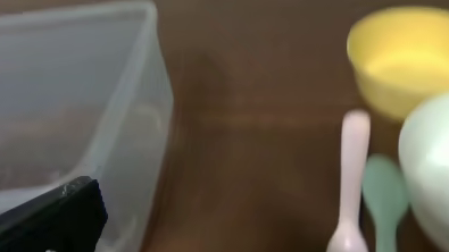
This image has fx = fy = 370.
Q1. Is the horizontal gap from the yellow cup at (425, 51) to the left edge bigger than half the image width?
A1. yes

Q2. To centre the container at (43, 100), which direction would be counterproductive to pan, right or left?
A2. right

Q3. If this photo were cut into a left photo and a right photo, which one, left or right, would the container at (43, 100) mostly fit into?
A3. left

